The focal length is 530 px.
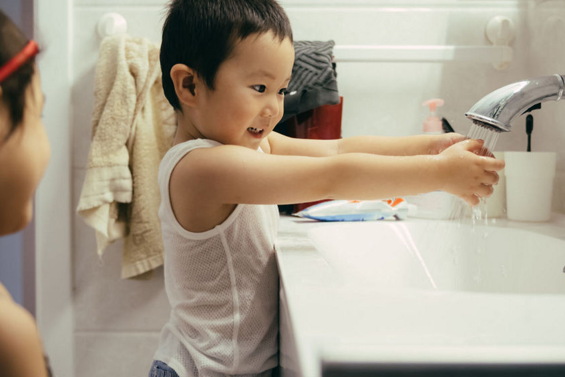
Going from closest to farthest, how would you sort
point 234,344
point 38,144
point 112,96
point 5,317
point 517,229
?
point 5,317 → point 38,144 → point 234,344 → point 517,229 → point 112,96

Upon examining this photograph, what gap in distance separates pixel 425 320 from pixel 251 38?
0.44m

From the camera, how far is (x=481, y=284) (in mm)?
860

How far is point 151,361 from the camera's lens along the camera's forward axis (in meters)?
1.24

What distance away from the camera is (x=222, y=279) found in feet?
2.36

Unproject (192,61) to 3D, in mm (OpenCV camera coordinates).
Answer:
(-120, -170, 703)

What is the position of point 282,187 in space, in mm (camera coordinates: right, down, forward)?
(0, -2, 647)

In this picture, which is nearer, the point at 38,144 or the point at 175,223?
the point at 38,144

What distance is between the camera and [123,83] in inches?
42.7

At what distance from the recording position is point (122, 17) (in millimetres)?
1191

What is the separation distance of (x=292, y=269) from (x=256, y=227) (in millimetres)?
175

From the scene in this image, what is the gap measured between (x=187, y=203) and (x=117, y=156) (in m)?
0.46

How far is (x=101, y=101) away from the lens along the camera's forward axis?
3.64 ft

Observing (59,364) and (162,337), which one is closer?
(162,337)

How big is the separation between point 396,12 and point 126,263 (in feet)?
2.72

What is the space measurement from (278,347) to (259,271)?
0.11 meters

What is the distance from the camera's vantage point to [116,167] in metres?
1.08

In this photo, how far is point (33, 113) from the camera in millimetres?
437

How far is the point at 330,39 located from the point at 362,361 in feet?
3.30

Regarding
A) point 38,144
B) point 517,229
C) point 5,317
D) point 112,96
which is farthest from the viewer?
point 112,96

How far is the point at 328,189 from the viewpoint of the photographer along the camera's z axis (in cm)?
67

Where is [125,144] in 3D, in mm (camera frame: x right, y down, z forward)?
(-330, -92, 1103)
